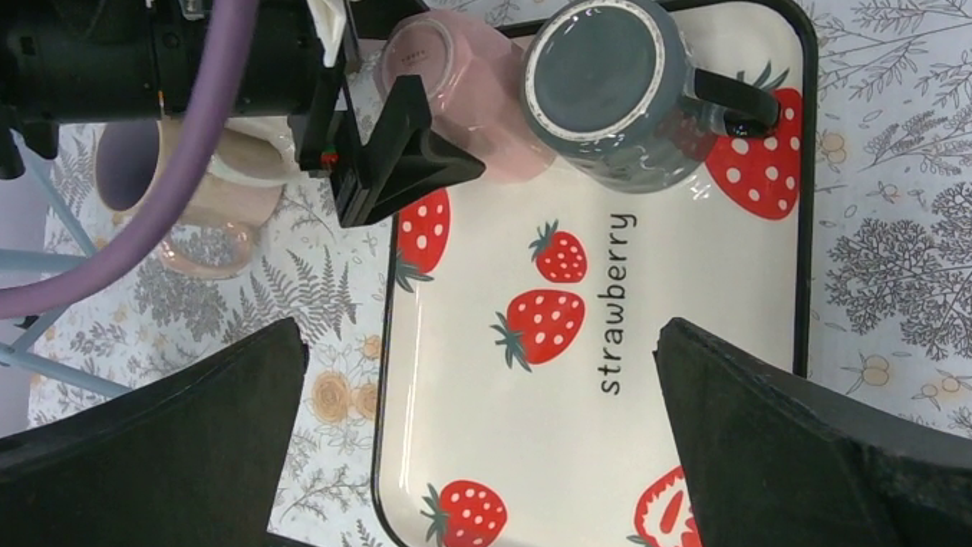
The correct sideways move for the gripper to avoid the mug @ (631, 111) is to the left.
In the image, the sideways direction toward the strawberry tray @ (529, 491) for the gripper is right.
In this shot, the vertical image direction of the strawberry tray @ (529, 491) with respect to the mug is down.
